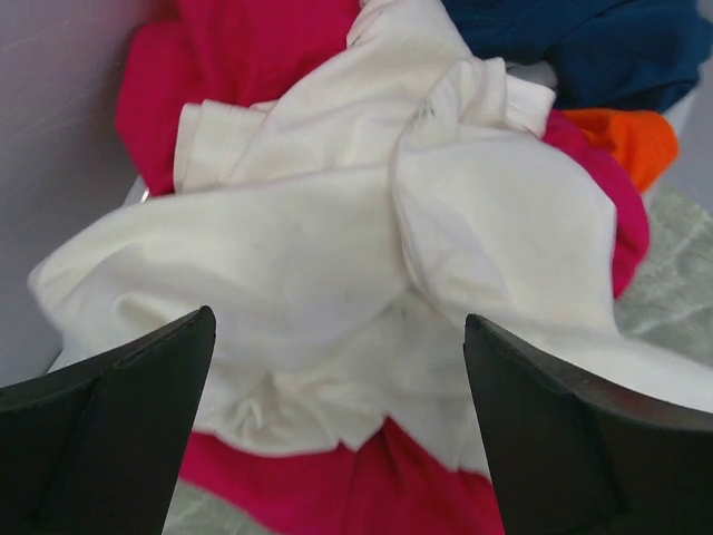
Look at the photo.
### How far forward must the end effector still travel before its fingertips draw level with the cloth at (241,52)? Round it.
14 cm.

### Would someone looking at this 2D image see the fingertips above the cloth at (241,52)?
No.

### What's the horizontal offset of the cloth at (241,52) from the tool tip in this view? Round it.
5 cm to the left.

